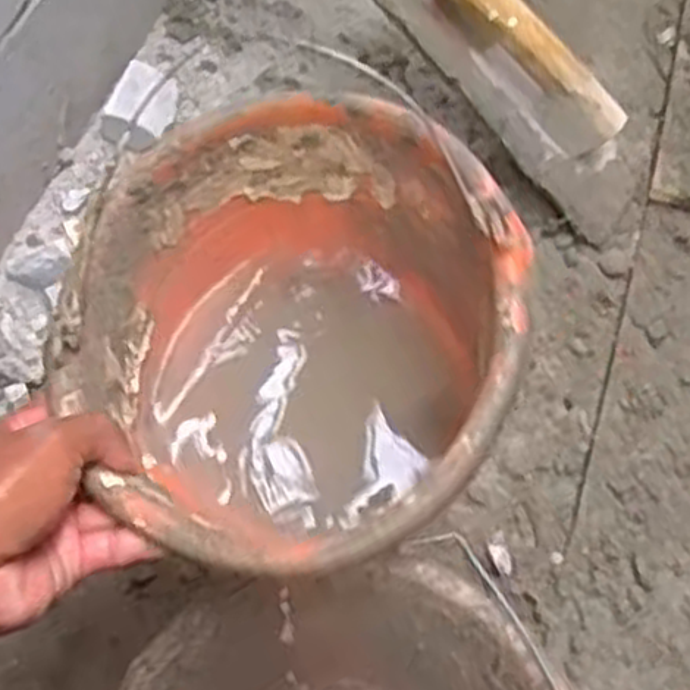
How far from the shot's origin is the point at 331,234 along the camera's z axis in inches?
24.88

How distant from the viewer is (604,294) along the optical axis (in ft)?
3.11

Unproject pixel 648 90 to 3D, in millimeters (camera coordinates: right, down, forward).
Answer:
(301, -255, 1071)

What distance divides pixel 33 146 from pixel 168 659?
461 mm

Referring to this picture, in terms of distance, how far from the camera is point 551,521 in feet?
2.71

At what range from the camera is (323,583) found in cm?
63.6

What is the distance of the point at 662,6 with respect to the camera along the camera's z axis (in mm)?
1132

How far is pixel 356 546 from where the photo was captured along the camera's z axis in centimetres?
45.8

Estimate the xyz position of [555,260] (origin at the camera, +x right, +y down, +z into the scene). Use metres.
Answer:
(0.189, -0.078, 0.979)

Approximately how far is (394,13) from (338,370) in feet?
1.37

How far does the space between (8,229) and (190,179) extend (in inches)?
13.69

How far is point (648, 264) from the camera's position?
3.152 feet

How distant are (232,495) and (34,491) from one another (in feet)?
0.53

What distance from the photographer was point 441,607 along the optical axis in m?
0.62

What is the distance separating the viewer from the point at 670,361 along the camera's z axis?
2.960 ft

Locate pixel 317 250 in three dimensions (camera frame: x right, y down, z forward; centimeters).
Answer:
(-1.7, -5.7, 63.9)

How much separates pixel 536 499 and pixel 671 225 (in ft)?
1.01

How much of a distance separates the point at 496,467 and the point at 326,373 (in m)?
0.25
